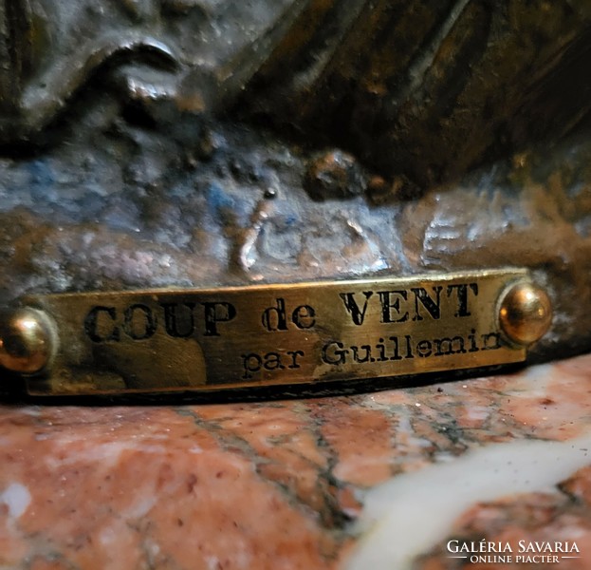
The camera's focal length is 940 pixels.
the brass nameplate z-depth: 11.1 centimetres.
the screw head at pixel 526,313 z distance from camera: 11.7 centimetres.
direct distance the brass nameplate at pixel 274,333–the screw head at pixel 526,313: 3.2 centimetres.
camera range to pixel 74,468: 10.0 centimetres.
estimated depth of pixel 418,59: 11.7 centimetres.
